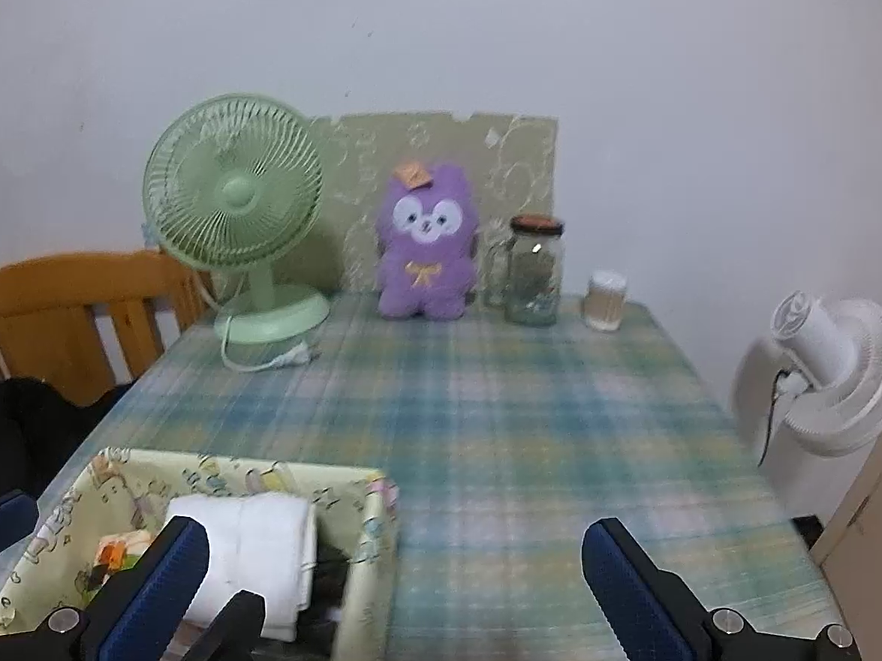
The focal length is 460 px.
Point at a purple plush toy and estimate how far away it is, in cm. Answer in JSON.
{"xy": [425, 225], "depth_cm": 58.8}
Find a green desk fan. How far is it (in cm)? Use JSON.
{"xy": [233, 177], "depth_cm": 44.7}
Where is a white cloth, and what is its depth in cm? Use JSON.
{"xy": [262, 536], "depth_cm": 21.5}
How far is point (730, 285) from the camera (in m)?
0.644
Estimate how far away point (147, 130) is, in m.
0.598
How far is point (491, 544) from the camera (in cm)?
32.1
